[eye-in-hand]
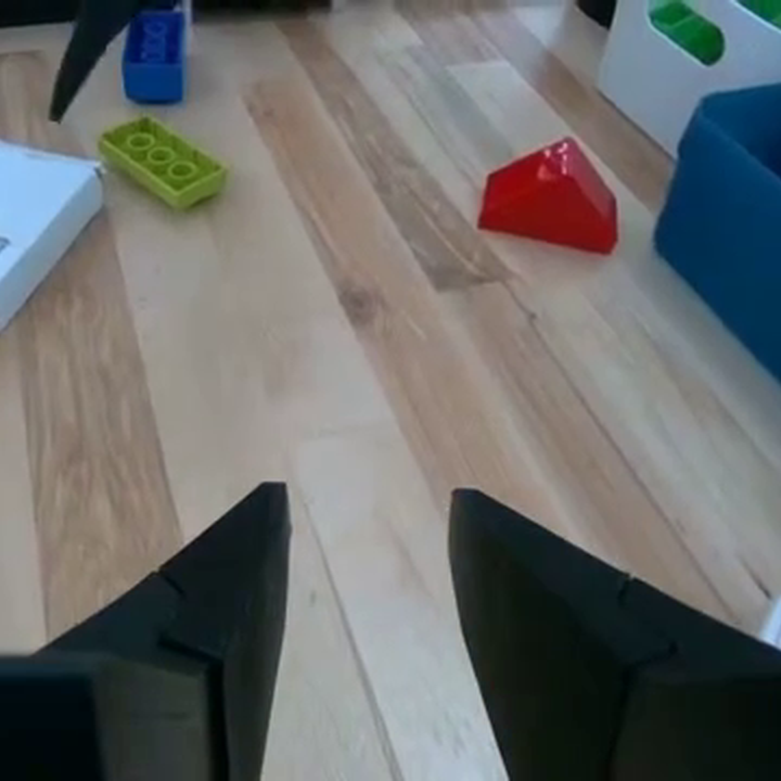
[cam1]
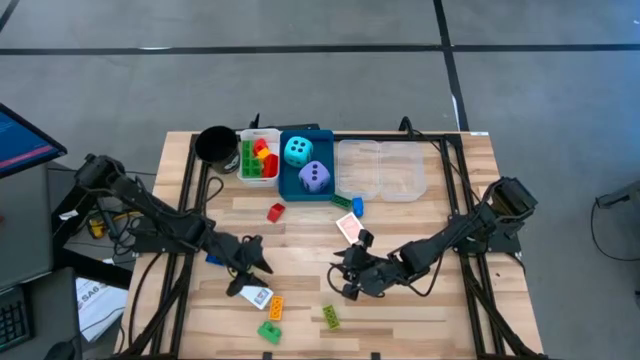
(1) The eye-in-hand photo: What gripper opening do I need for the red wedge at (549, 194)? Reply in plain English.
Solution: I'd estimate 5.9 centimetres.
